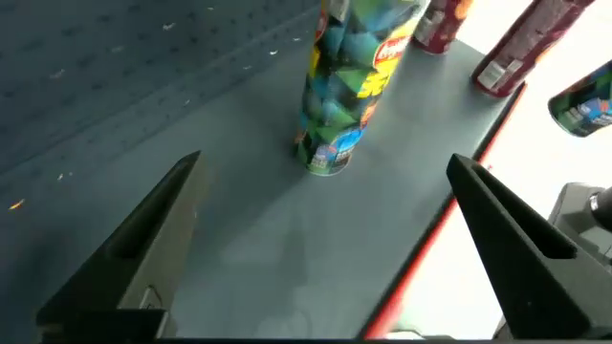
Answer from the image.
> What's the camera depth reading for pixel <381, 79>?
Approx. 9.7 in
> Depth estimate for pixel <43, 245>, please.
Approx. 10.4 in
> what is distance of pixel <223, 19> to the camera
Approx. 12.5 in
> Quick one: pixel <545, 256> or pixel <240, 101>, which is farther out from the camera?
Pixel <240, 101>
